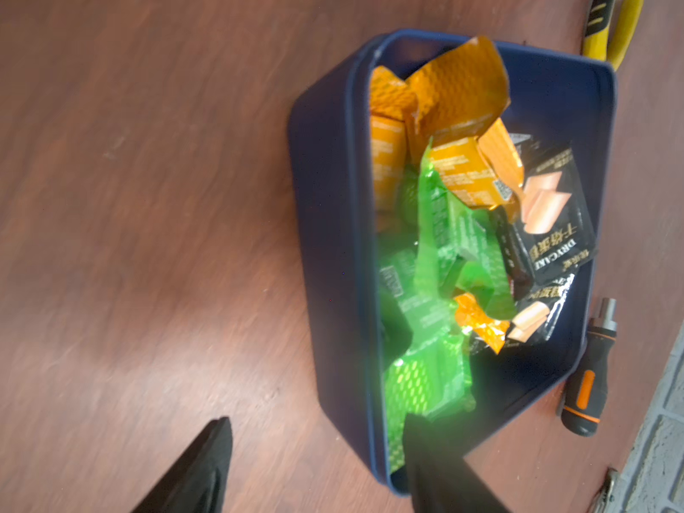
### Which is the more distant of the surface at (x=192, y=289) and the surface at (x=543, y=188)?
surface at (x=543, y=188)

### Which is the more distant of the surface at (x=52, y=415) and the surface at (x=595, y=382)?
surface at (x=595, y=382)

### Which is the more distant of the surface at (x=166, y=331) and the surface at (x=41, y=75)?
surface at (x=166, y=331)

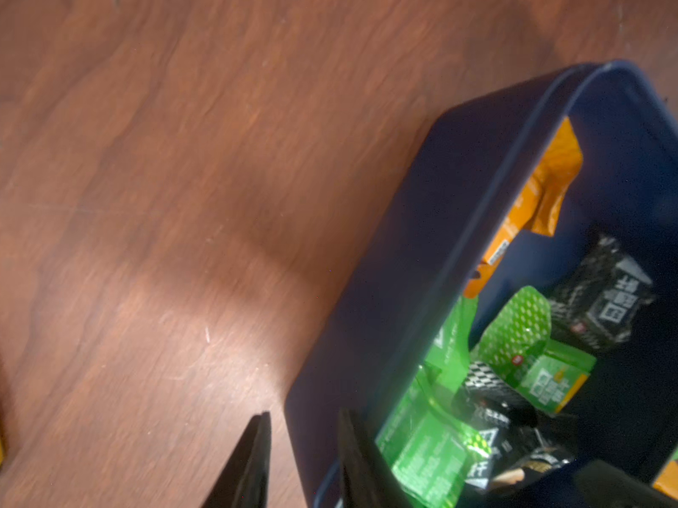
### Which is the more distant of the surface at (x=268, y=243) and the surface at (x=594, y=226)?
surface at (x=594, y=226)

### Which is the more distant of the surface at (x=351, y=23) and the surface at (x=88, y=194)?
surface at (x=351, y=23)

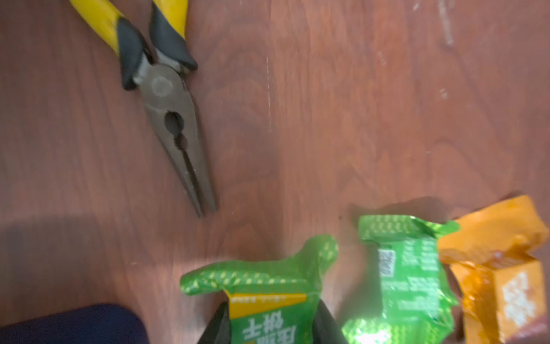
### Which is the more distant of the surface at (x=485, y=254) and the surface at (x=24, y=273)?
surface at (x=485, y=254)

